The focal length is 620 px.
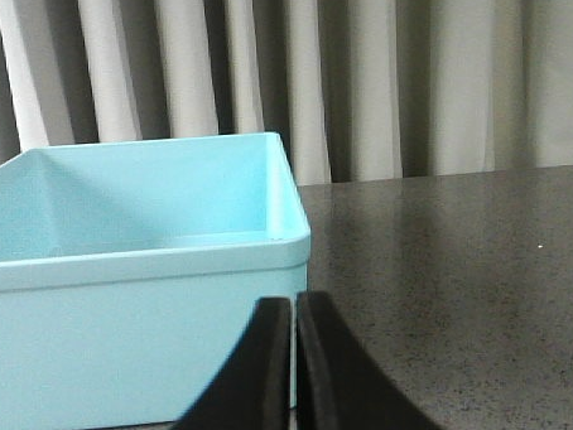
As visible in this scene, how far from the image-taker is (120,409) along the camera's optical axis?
0.329 meters

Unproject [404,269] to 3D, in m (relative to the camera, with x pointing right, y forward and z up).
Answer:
(0.098, 0.512, -0.045)

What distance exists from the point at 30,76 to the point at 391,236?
443 mm

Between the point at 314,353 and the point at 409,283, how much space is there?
1.335ft

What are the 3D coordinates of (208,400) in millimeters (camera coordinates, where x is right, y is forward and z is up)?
(-10, 80, -23)

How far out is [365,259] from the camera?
53.8 cm

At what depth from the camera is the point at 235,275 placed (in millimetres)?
305

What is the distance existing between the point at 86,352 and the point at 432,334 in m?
0.217

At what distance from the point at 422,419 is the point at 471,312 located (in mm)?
382

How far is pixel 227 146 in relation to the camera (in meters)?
0.593

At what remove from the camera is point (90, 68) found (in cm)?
72.6

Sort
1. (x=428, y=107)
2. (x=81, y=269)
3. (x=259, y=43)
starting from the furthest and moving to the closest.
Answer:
(x=428, y=107) > (x=259, y=43) > (x=81, y=269)

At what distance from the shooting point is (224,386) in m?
0.084

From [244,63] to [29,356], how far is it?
0.479m

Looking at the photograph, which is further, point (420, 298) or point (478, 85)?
point (478, 85)

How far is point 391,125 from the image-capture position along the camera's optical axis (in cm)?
76.5

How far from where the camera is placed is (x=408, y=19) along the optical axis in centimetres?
74.2

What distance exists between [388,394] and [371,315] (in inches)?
14.43

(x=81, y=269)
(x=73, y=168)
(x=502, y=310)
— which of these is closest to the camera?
(x=81, y=269)

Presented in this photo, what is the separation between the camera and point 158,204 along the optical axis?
0.607m

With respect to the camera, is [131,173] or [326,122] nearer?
[131,173]

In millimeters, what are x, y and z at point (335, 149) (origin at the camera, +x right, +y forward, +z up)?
(63, 793, 85)

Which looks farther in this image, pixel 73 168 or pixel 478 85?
pixel 478 85
